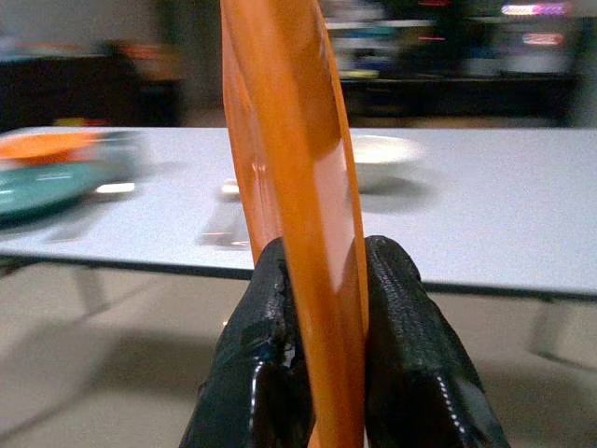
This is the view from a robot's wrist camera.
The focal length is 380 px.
[INFO] pixel (369, 260) to pixel (390, 314) straight line (inches): 0.6
[INFO] direct distance pixel (451, 334)–pixel (75, 246) (inches): 19.9
[INFO] depth of pixel (367, 287) (inches): 2.7
[INFO] additional distance pixel (132, 267) beyond pixel (451, 334) (inches): 14.7
[INFO] real distance pixel (132, 267) to pixel (367, 287) (inches): 16.6
